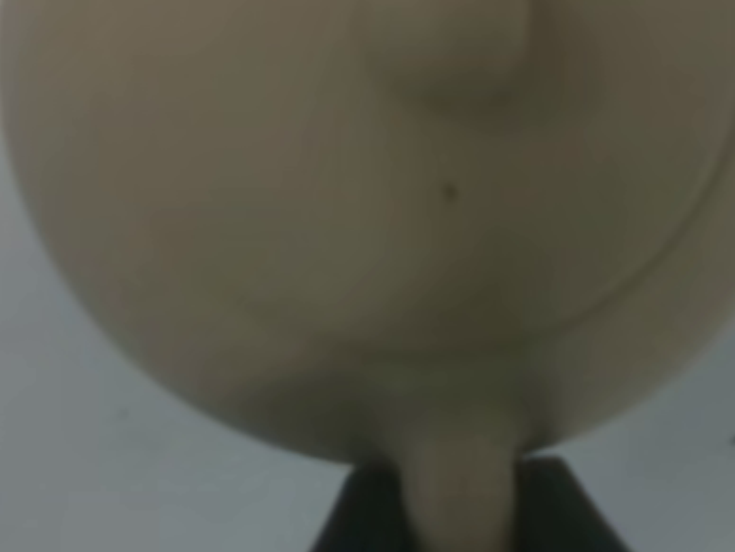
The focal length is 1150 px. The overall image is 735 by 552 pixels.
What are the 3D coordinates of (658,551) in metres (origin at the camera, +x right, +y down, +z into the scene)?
(0.070, 0.066, 0.281)

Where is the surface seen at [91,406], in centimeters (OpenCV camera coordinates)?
(-5.9, 2.8, 25.1)

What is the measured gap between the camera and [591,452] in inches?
10.64

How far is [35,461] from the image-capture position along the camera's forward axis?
25.4 centimetres

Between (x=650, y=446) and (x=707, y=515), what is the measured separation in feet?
0.081

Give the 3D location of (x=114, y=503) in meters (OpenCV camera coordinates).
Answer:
(-0.055, 0.050, 0.260)

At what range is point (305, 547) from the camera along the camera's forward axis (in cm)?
26.9

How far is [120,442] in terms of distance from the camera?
0.255m

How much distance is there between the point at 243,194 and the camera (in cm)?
15.7

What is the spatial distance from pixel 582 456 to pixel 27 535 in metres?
0.125

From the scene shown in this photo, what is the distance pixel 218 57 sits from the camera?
155mm

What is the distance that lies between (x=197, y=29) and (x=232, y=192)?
0.022 m

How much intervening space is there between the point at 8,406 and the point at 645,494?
146mm

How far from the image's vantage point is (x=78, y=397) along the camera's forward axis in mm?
250

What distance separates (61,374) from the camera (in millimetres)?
248

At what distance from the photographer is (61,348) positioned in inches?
9.70
